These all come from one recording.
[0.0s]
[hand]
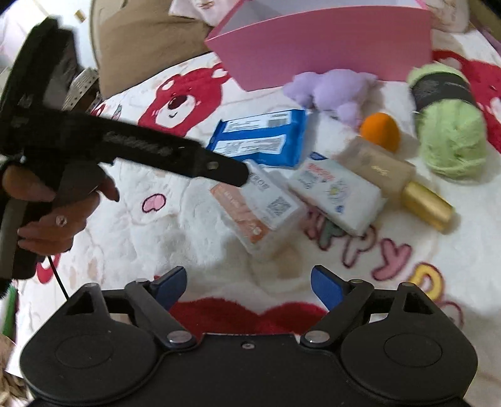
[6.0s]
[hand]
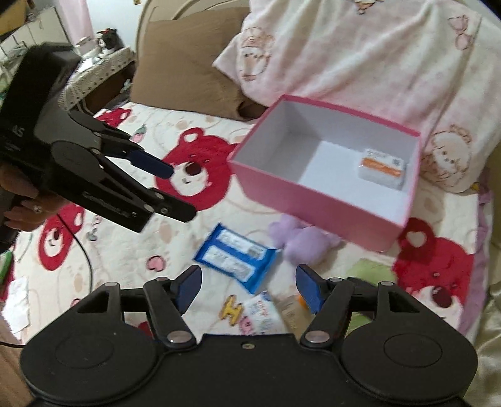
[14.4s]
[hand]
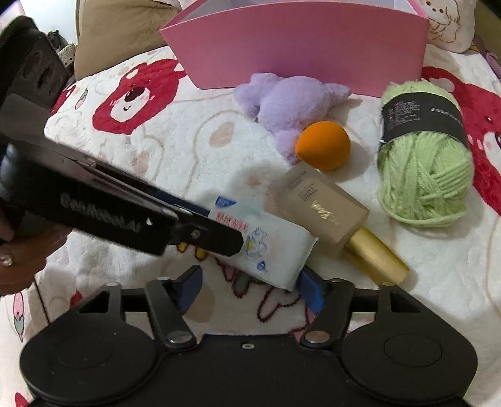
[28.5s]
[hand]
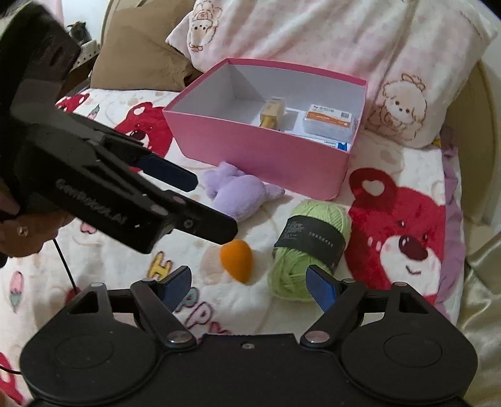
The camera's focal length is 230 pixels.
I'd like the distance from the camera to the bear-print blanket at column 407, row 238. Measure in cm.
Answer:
Seen from the camera, the bear-print blanket at column 407, row 238 lies at a depth of 26.8 centimeters.
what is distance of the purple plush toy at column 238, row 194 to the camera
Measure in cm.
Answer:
Along the camera's viewing axis, the purple plush toy at column 238, row 194 is 30.7 centimeters out.
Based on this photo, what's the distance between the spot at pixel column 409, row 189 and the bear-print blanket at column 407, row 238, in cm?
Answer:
The real-world distance between the spot at pixel column 409, row 189 and the bear-print blanket at column 407, row 238 is approximately 9.3 centimeters.
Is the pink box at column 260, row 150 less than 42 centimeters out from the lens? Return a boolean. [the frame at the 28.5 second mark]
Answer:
true
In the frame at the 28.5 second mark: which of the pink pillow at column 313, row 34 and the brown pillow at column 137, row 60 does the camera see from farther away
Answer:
Given the pink pillow at column 313, row 34 and the brown pillow at column 137, row 60, the farther one from the lens is the brown pillow.
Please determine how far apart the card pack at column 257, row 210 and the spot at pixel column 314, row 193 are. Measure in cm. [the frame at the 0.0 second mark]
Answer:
The card pack at column 257, row 210 and the spot at pixel column 314, row 193 sit about 5.1 centimeters from each other.
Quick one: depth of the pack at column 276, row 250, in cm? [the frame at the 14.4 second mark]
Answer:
The camera sees the pack at column 276, row 250 at a depth of 14.2 centimeters.
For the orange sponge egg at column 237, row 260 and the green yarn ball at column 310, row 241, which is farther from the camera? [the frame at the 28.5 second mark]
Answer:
Of the pair the orange sponge egg at column 237, row 260 and the green yarn ball at column 310, row 241, the one farther out is the orange sponge egg.
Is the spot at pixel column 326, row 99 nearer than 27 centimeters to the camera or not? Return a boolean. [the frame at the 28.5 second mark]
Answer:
false
